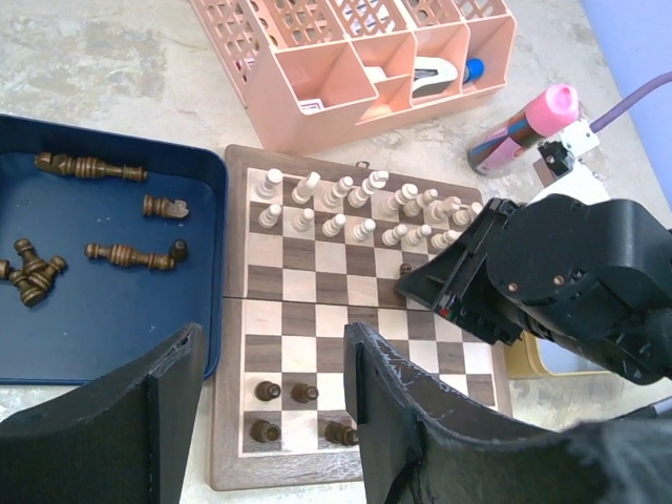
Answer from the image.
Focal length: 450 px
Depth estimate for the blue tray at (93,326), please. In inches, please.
about 13.1 in

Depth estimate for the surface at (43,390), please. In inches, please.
about 12.1 in

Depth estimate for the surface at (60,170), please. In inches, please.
about 13.7 in

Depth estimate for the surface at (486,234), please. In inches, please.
about 13.1 in

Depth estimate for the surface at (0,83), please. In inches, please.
about 14.2 in

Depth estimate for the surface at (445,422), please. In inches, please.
about 2.8 in

